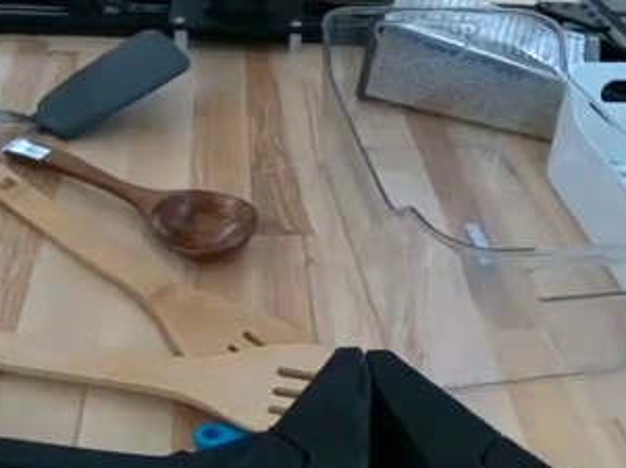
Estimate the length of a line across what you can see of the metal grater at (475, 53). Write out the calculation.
Physical size ≈ 10.3 cm
Opposite edges: (456, 118), (490, 4)
Size in the image = √((490 − 456)² + (118 − 4)²) = 119 px
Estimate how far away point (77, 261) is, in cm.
40.9
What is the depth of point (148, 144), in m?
0.510
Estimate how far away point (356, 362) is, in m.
0.097
